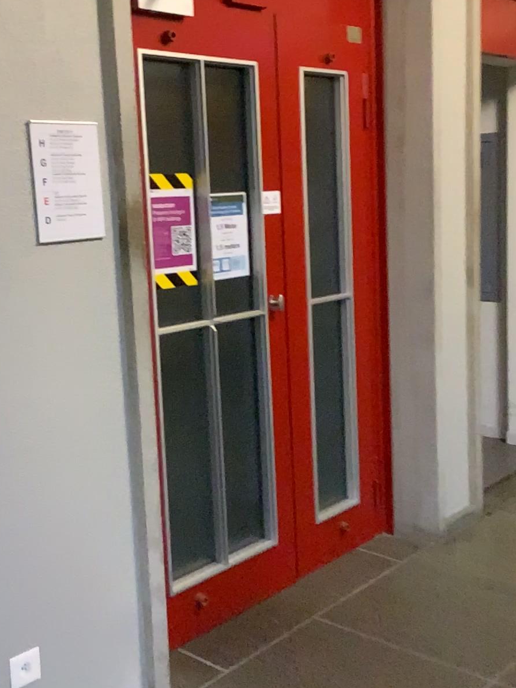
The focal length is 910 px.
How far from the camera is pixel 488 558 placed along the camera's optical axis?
369 cm

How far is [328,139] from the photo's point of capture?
11.6ft

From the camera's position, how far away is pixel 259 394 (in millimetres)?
3317

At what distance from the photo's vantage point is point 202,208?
309cm

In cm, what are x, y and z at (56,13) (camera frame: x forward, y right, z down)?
(225, -50, -82)

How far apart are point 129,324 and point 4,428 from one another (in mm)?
433

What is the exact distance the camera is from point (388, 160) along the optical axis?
367 cm

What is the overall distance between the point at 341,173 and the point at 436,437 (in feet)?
3.80

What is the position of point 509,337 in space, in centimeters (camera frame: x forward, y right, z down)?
(488, 134, -3)

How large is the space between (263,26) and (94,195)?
1.14 m

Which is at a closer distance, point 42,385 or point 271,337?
point 42,385

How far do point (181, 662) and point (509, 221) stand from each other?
2.99m

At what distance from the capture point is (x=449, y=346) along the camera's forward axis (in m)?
3.82

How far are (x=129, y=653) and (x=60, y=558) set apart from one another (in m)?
0.40

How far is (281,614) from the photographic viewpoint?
3283 millimetres

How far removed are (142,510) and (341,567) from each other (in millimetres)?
1306

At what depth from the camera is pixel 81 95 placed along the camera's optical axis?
7.65 feet

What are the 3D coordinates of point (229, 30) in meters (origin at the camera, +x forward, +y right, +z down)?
(3.02, -0.10, -1.05)

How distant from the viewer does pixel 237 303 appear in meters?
3.17
